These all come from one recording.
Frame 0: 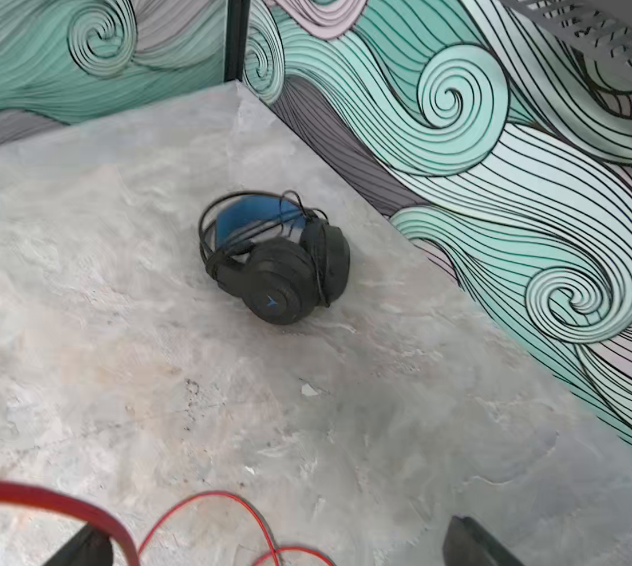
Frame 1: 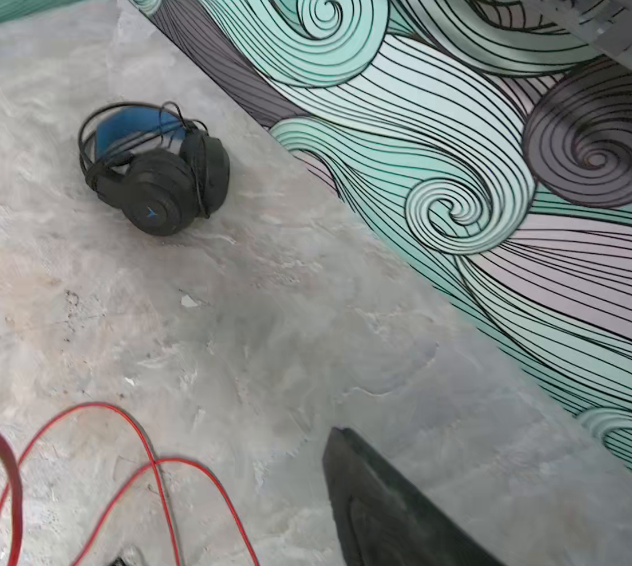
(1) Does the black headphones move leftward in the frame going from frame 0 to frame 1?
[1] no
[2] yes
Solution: 2
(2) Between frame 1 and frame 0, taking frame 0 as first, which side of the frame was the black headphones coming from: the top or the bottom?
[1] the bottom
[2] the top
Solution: 1
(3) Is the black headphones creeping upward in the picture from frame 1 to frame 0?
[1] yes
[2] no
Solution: 2
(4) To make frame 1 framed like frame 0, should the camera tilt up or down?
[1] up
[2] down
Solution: 1
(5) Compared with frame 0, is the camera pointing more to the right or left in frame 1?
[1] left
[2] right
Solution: 2
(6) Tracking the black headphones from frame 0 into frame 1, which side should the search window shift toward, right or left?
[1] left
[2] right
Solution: 1
